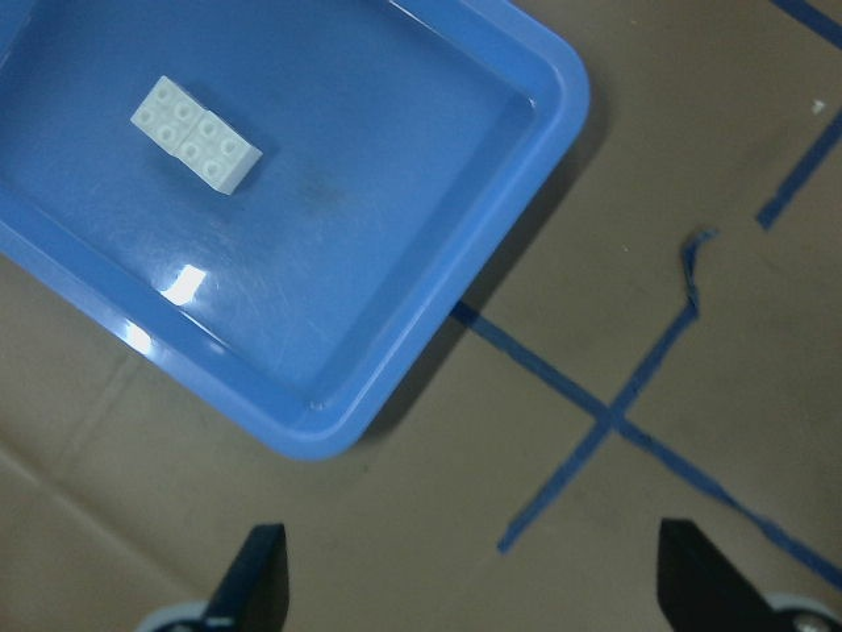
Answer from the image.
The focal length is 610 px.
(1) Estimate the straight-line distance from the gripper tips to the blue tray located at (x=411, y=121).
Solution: Distance is 25.4 centimeters.
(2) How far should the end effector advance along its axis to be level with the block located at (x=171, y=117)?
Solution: 19.6 centimeters forward.
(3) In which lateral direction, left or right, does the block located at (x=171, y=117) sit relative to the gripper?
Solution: Left, judging by the image.
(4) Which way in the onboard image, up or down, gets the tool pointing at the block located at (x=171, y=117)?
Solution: Up in the wrist-cam view.
